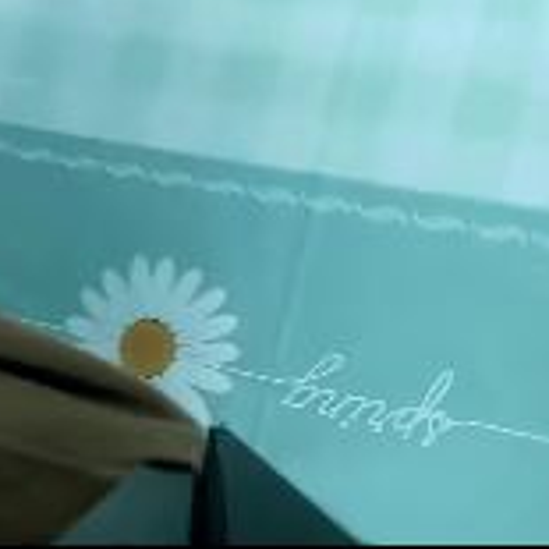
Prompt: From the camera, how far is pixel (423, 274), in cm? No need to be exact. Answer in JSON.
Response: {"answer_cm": 52}

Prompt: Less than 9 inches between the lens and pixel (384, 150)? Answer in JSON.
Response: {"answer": false}

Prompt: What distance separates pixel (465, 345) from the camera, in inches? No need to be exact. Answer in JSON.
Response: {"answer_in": 20}

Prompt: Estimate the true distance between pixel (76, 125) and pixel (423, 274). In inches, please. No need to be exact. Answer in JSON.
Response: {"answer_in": 10}

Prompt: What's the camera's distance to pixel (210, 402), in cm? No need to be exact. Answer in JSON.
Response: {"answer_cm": 52}

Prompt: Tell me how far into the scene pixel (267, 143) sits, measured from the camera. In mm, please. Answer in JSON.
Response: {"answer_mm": 556}

